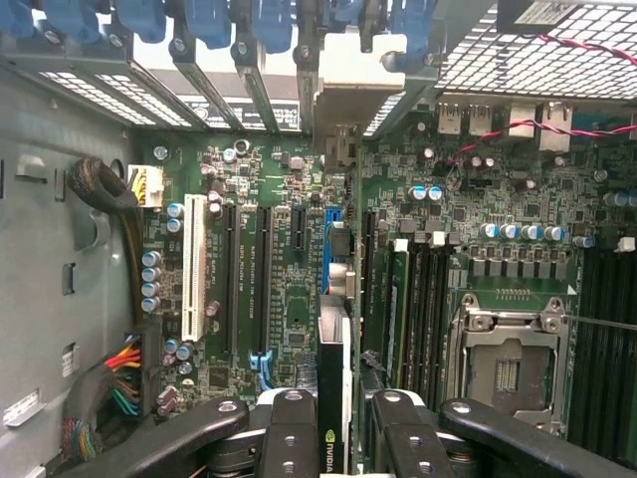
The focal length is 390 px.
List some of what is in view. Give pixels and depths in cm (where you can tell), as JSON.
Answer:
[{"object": "gpu", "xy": [330, 375]}, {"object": "green motherboard", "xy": [289, 299], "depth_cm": 24.3}, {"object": "open CPU socket", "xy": [507, 363], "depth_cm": 24.6}]

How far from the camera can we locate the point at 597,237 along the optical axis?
0.794 feet

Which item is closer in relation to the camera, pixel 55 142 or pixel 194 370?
pixel 55 142

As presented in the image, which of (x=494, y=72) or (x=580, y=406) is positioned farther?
(x=580, y=406)

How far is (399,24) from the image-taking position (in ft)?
0.378

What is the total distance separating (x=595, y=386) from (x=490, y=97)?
0.643 feet

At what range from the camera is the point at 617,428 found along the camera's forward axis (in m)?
0.250

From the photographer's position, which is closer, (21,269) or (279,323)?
(21,269)

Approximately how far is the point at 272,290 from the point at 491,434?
16.7 centimetres

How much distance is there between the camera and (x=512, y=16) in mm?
103

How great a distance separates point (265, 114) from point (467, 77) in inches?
3.83

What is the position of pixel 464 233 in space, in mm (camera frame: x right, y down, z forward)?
(91, -6, 242)

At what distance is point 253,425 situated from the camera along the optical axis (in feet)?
0.323

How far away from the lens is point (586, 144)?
23.9 cm

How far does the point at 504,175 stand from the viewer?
24.0 centimetres

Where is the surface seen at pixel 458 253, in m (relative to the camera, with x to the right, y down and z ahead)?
(0.087, 0.006, 0.242)

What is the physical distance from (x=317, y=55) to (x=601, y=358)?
25.7cm

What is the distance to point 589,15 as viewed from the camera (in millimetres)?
124
